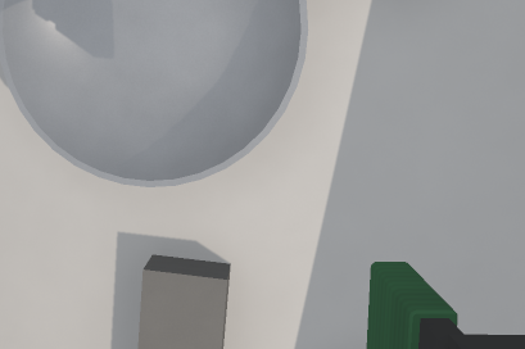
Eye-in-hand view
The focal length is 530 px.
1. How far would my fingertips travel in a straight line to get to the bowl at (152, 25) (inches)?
Roughly 6.3 inches.
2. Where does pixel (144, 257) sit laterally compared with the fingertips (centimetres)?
Left by 2.0 centimetres.
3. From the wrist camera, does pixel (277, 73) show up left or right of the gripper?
Right.
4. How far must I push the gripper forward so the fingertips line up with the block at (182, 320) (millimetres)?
Roughly 117 millimetres.
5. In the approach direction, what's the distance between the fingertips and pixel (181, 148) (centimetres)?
Roughly 12.4 centimetres.
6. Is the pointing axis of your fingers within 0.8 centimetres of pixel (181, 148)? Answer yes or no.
No.
